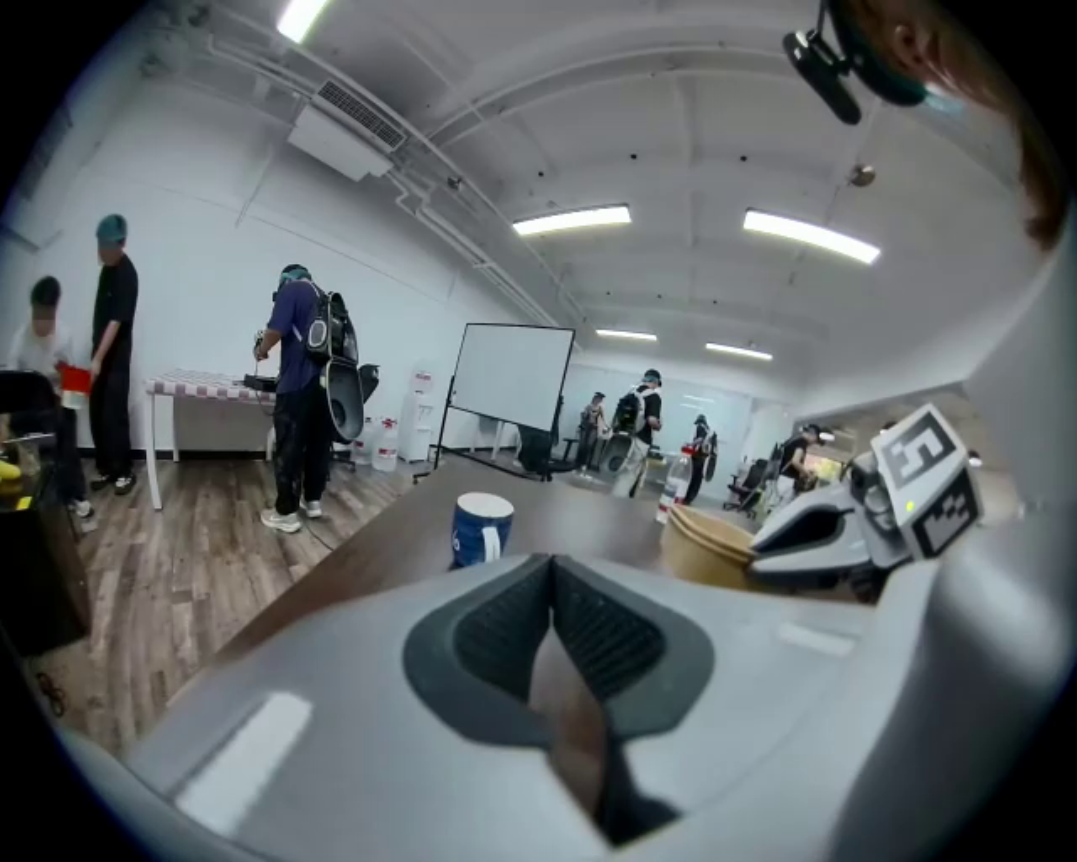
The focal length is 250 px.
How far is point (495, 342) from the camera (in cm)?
247.1
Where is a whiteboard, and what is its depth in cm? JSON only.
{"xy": [510, 369], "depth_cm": 239.4}
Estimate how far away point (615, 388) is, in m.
5.86
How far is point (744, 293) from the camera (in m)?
3.67
